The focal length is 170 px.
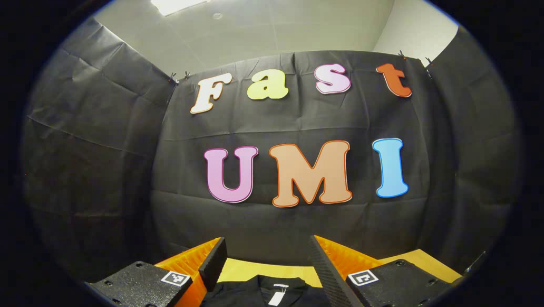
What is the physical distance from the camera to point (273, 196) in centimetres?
66.8

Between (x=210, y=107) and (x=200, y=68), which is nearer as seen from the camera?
(x=210, y=107)

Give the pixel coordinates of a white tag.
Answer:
(272, 302)

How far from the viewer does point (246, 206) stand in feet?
2.243

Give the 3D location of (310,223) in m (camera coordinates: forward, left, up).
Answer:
(0.602, -0.154, -0.314)

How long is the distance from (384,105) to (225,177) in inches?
32.59

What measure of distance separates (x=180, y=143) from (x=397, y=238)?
1233 mm

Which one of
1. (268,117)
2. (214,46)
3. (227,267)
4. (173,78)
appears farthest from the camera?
(214,46)

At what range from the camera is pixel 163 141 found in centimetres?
91.3

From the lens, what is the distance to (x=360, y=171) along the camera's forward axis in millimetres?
597

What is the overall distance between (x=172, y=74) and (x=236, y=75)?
0.582 meters

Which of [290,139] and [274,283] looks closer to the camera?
[274,283]

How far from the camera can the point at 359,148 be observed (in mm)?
614

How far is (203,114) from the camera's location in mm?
879

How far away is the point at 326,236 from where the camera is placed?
57.1 centimetres

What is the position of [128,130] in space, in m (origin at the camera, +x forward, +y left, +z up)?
(0.653, 0.776, 0.147)

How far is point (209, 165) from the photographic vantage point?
0.781m

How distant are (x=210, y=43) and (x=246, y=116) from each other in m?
1.728
